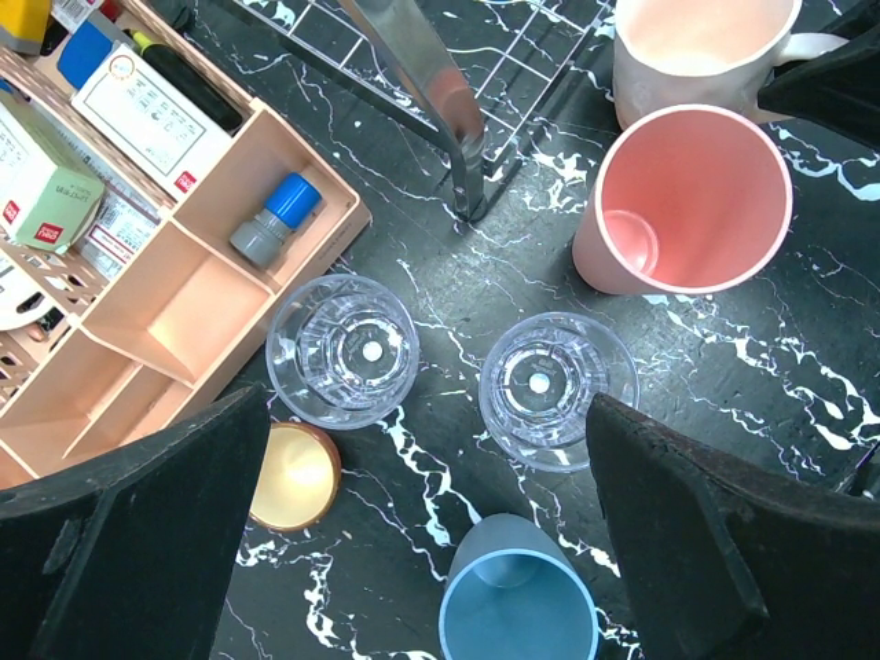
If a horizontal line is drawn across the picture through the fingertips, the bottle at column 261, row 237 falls above it.
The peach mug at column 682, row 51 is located 312mm from the end effector's fingertips.
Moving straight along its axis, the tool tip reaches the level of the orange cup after 178mm.
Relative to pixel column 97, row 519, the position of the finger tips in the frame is higher.
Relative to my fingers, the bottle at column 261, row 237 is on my left.
